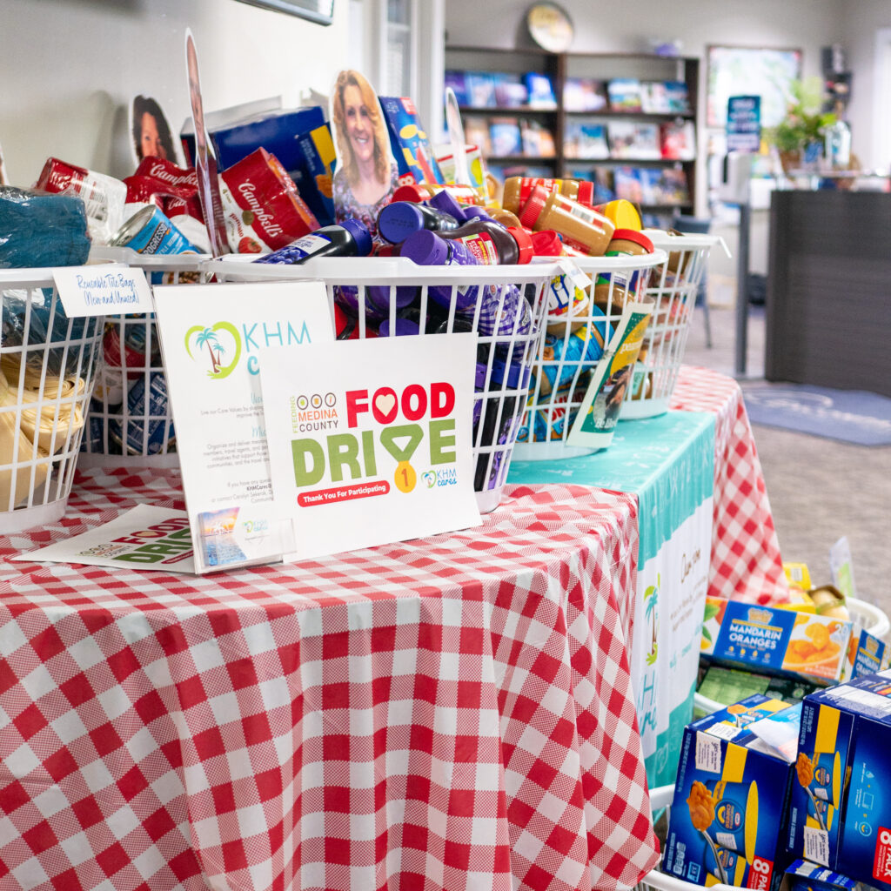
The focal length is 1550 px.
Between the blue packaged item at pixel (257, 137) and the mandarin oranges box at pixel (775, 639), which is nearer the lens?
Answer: the blue packaged item
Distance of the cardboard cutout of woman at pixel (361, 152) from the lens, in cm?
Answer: 226.1 cm
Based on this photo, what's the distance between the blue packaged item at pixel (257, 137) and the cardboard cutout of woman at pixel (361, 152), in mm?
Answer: 361 mm
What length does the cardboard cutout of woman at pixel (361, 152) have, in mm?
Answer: 244 mm
